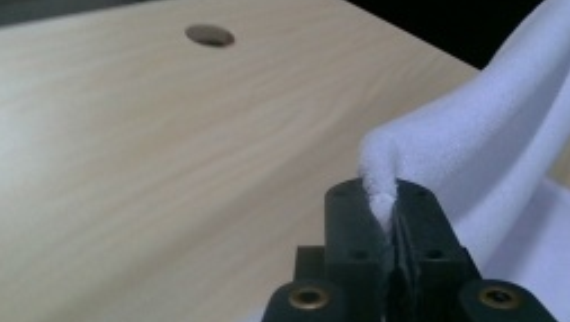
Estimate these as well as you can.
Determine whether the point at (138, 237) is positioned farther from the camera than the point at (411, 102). no
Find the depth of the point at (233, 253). 29.8 cm
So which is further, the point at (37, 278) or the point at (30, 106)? the point at (30, 106)
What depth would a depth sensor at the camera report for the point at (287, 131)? 40.9 cm
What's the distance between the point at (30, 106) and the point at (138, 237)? 14.7 cm
